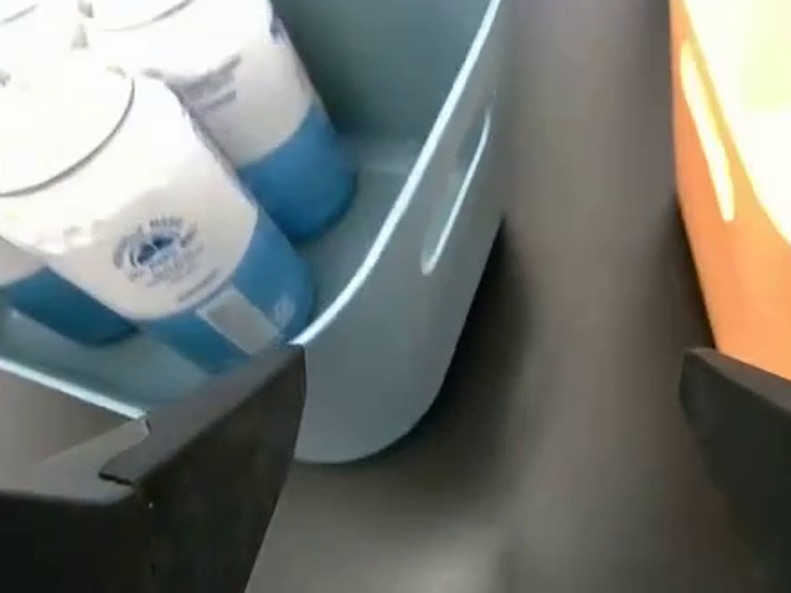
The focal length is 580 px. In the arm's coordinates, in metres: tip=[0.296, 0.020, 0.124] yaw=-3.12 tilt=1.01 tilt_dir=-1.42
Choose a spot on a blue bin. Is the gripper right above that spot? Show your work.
Blue bin: at (391, 9)
Going straight down, the gripper lands at: (541, 529)
Offset right in the image ≈ -0.033 m
Offset up in the image ≈ 0.172 m
Image right, in the arm's axes = (cos(yaw), sin(yaw)) = (cos(-3.12), sin(-3.12)) = (-1.000, -0.022)
Image up, in the arm's axes = (-sin(yaw), cos(yaw)) = (0.022, -1.000)
Move = offset right · image right + offset up · image up = -0.033 · (-1.000, -0.022) + 0.172 · (0.022, -1.000) = (0.037, -0.171) m
Goal = tip + move = (0.296, 0.020) + (0.037, -0.171) = (0.333, -0.151) m
Length of the move = √(0.037² + (-0.171)²) = 0.175 m
Lined up (within 0.02 m)? 0.175 ≥ 0.02, so no
